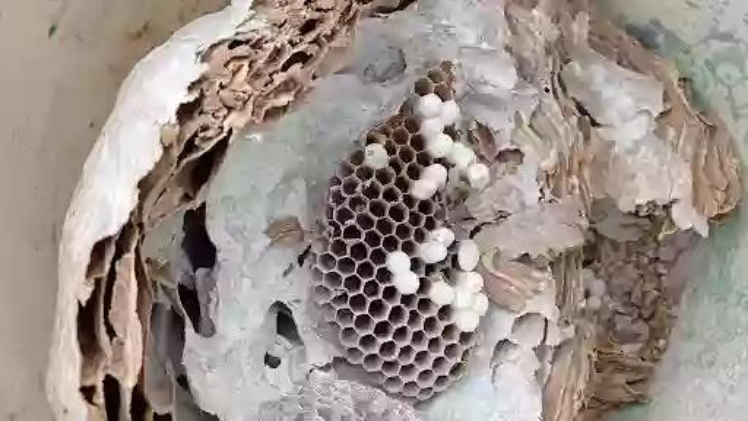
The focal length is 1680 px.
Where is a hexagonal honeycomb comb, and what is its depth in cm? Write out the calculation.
Pixel: (365, 250)
Endpoints: (392, 391), (415, 84)
Apparent size = √((415 - 392)² + (391 - 84)²) = 308 px
Real size ≈ 8.8 cm
Distance from the camera = focal length × real size / apparent size = 1680 × 8.8 / 308 = 48.0 cm
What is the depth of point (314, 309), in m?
0.483
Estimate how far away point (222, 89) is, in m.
0.446
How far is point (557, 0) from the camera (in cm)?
51.6
